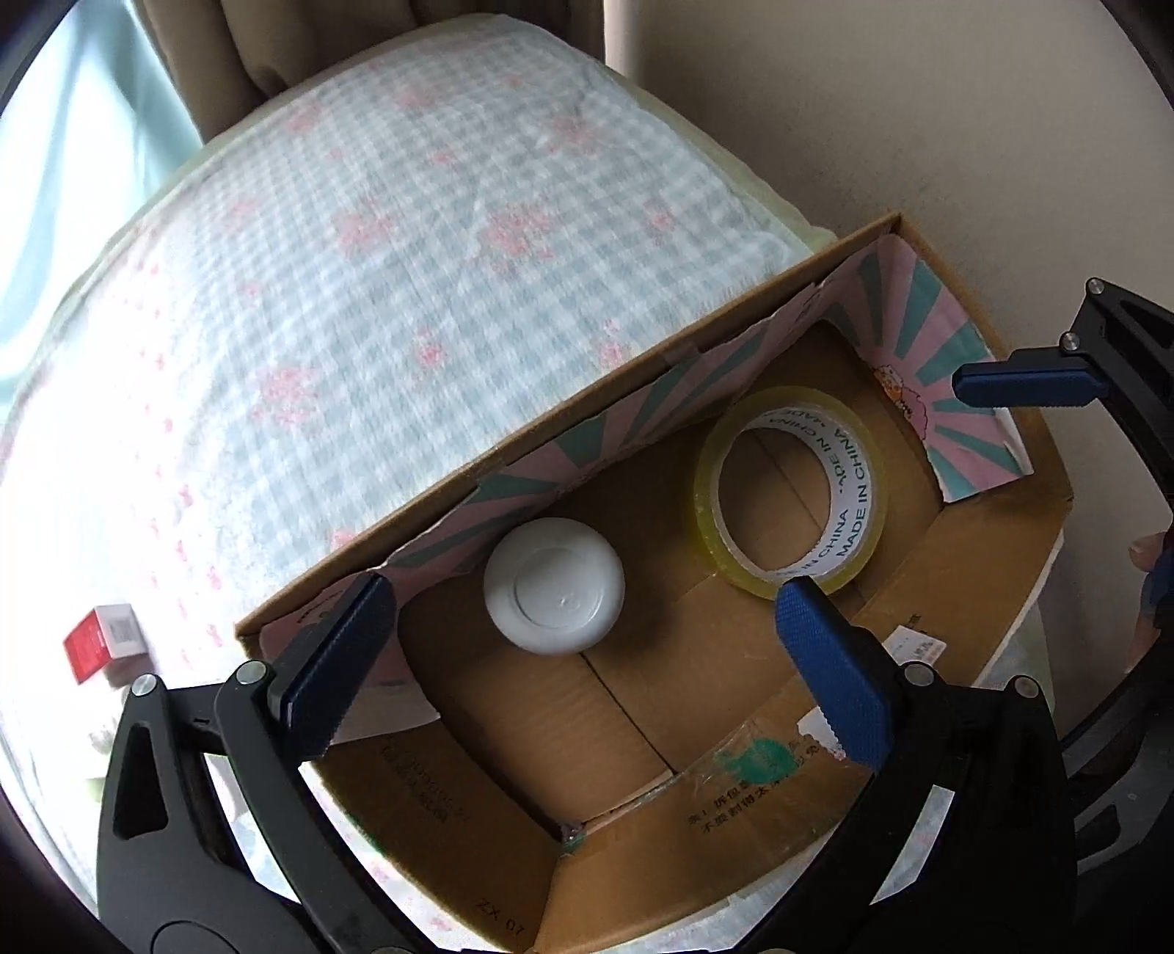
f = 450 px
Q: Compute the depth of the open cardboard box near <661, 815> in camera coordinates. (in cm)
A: 15.0 cm
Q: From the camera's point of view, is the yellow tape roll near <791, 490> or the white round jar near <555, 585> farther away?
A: the yellow tape roll
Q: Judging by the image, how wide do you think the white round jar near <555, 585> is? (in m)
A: 0.054 m
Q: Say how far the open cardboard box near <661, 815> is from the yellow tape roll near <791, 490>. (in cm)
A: 17.2 cm
